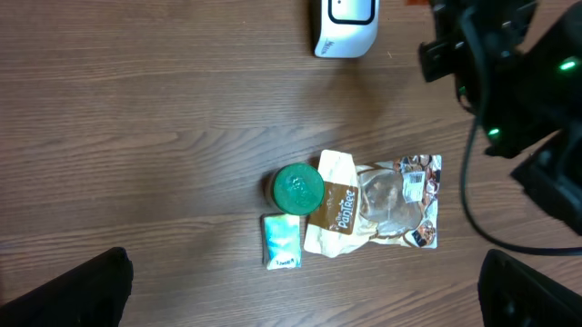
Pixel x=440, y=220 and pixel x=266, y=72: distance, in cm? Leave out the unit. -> 38.4
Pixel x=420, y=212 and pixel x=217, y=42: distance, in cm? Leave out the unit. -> 42.0
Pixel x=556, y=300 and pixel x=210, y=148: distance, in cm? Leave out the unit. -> 41.3
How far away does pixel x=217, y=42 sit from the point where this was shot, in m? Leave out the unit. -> 0.451
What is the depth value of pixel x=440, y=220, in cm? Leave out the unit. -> 50.7
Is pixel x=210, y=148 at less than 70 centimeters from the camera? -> yep
